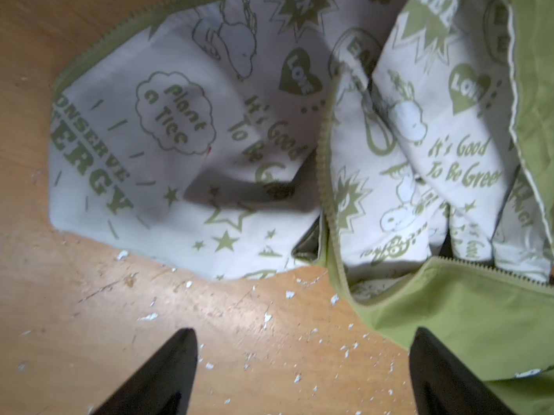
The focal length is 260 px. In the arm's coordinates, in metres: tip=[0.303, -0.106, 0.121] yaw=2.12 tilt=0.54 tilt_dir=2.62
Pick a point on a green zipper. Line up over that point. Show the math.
Green zipper: at (326, 198)
Spot straight below the gripper: (242, 266)
Error right in the picture ~ 0.031 m
Error up in the picture ~ 0.041 m
Picture right, in the arm's axes = (cos(yaw), sin(yaw)) = (cos(2.12), sin(2.12)) = (-0.522, 0.853)
Picture up, in the arm's axes = (-sin(yaw), cos(yaw)) = (-0.853, -0.522)
Move = error right * picture right + error up * picture up = 0.031 * (-0.522, 0.853) + 0.041 * (-0.853, -0.522) = (-0.051, 0.005) m
Goal = tip + move = (0.303, -0.106) + (-0.051, 0.005) = (0.252, -0.101) m
Length of the move = sqrt((-0.051)**2 + 0.005**2) = 0.051 m
Lined up before the move (within 0.02 m)? 0.051 >= 0.02, so no
